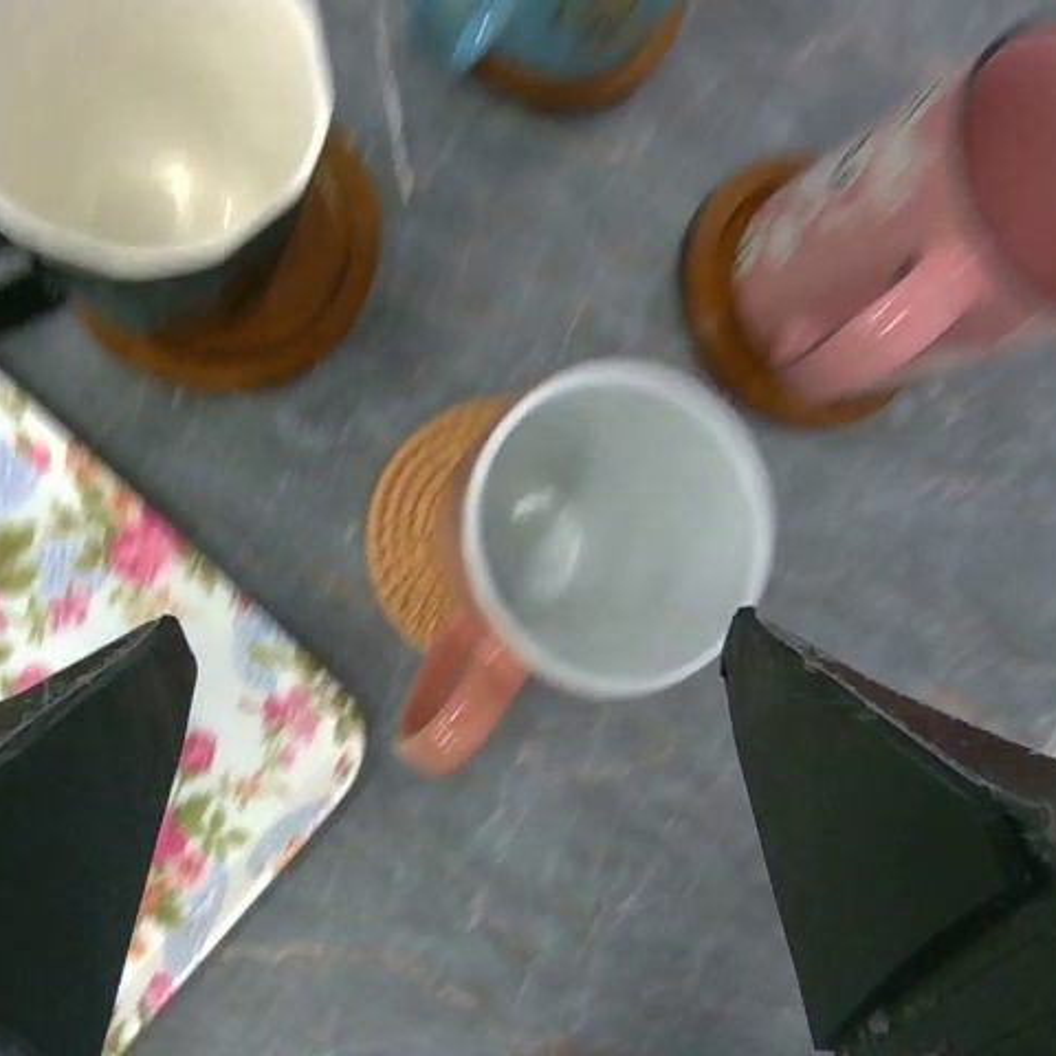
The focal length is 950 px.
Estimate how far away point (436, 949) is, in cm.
32.9
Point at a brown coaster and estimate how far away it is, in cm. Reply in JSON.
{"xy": [733, 357], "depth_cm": 35.9}
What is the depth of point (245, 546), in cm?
32.0
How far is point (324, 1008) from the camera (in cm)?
31.8
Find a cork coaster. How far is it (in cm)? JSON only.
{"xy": [410, 577], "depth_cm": 32.9}
